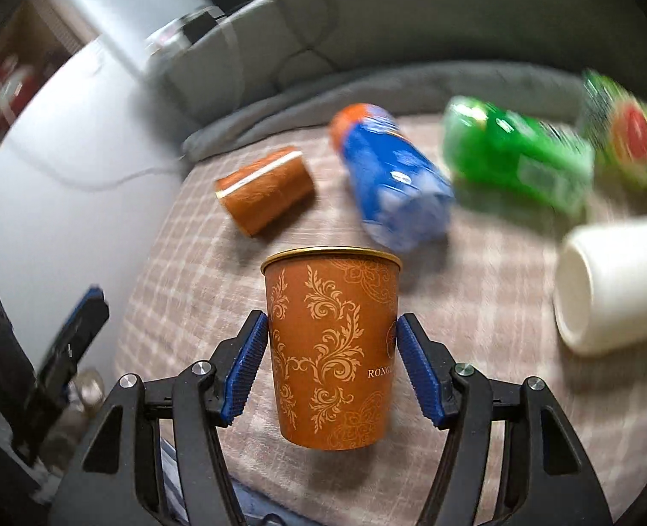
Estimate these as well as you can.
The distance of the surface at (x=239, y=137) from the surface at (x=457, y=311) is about 40 centimetres.
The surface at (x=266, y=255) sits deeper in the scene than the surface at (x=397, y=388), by 11 centimetres.
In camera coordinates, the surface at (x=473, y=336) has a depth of 14 centimetres.
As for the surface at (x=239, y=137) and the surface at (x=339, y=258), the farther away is the surface at (x=239, y=137).
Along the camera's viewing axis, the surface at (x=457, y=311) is 16 centimetres out.
